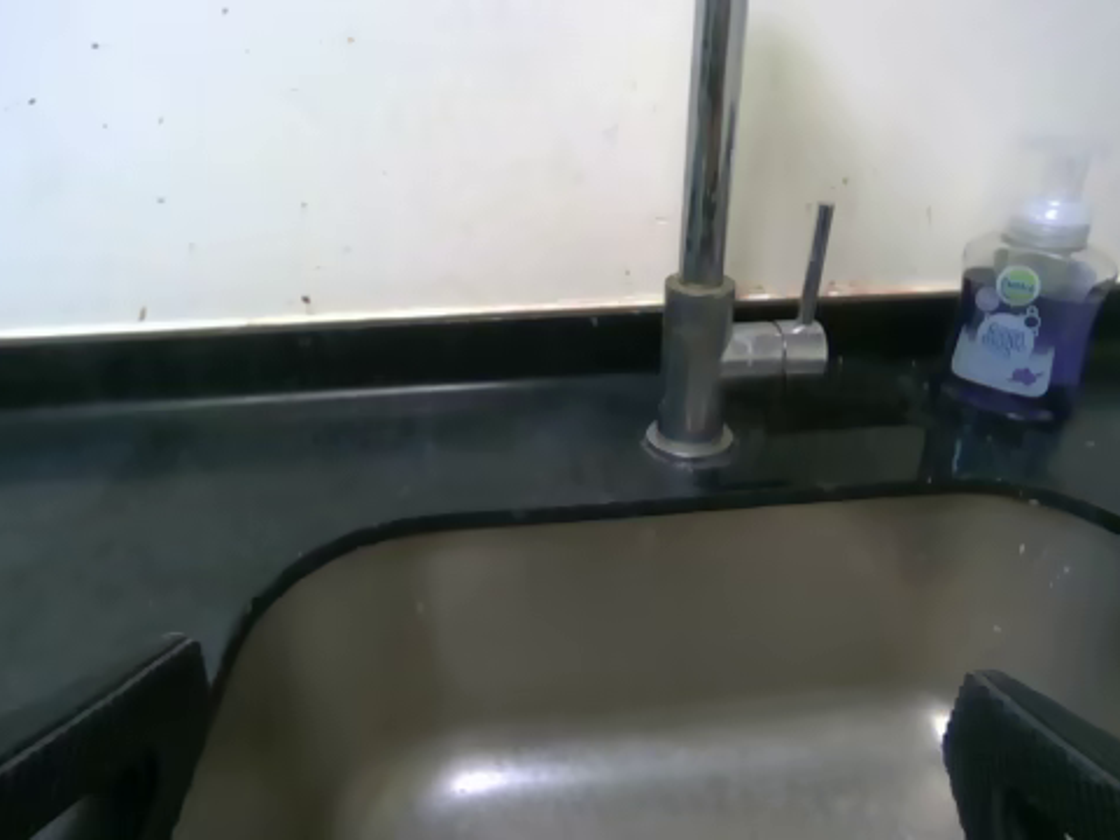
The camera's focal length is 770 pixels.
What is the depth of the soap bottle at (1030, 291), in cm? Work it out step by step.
Real span ≈ 16.1 cm
Edges: (991, 411), (1078, 150)
Span in the image = sqrt((1078 - 991)^2 + (411 - 150)^2) = 275 px
Depth = focal length * real span / span in the image = 770 * 16.1 / 275 = 45.1 cm
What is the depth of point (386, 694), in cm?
40.8
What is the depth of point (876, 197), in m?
0.50
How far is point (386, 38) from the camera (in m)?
0.41
